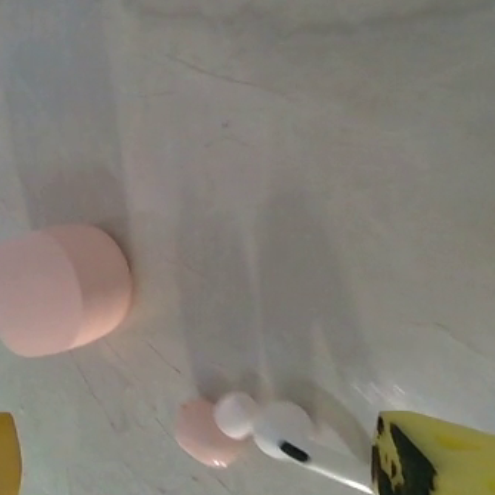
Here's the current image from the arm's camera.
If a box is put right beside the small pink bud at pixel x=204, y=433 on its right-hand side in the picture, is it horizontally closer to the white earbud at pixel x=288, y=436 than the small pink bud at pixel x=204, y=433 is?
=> yes
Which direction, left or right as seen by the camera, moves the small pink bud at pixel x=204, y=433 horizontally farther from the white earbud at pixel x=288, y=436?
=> left
